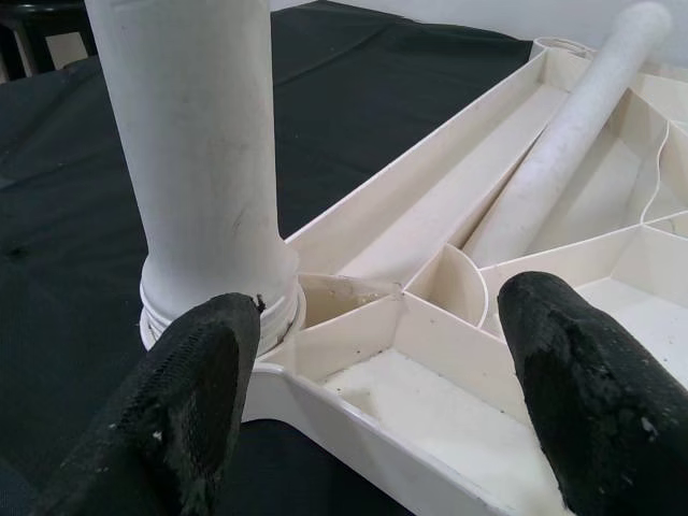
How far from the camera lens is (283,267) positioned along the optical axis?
14.0cm

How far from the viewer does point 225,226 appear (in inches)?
4.61

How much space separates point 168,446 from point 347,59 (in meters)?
0.500

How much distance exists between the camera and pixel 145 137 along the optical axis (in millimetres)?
102

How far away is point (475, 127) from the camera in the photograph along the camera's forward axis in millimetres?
309

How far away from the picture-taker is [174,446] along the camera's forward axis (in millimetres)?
62

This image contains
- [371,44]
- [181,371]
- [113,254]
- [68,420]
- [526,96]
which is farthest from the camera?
[371,44]

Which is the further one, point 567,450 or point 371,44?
point 371,44

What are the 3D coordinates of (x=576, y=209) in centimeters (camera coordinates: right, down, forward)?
(13.4, -2.7, 25.4)

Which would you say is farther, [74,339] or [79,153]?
[79,153]

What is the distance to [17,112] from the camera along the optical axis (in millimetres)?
328

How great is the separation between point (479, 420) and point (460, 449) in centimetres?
1.4

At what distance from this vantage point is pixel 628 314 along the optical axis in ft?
0.617

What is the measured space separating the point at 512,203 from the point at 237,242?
14.8 centimetres

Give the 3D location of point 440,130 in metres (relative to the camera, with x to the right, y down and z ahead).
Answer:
(0.057, -0.076, 0.266)

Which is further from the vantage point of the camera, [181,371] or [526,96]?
[526,96]

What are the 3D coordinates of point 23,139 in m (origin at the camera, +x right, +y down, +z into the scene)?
(-0.226, -0.081, 0.300)

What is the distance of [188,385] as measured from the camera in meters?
0.066

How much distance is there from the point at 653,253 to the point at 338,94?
0.972 ft

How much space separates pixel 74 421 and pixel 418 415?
0.120 m

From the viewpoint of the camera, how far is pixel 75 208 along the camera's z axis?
0.244m

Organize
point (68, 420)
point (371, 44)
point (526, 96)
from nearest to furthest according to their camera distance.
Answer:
1. point (68, 420)
2. point (526, 96)
3. point (371, 44)

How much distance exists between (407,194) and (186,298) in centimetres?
15.3
